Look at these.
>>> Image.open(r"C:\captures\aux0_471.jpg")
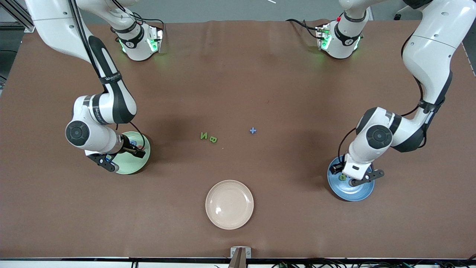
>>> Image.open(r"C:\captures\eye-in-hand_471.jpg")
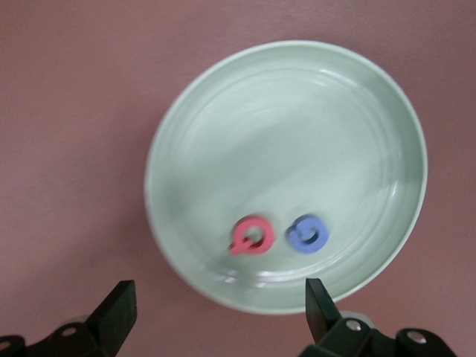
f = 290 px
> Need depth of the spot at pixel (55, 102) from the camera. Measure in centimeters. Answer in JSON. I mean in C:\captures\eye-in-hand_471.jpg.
{"result_cm": 20}
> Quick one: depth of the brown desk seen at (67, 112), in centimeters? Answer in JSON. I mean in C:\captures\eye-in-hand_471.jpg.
{"result_cm": 20}
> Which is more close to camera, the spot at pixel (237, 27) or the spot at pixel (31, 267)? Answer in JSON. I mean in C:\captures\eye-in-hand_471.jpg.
{"result": "spot at pixel (237, 27)"}
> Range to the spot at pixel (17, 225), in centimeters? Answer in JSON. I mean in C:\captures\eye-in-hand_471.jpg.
{"result_cm": 22}
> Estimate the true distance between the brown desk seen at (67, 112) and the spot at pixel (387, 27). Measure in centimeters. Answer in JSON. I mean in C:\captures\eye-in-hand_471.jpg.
{"result_cm": 23}
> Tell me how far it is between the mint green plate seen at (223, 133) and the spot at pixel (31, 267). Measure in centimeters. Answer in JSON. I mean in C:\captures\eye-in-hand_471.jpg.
{"result_cm": 19}
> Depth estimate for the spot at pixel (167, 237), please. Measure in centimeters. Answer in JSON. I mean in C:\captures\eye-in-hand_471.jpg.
{"result_cm": 21}
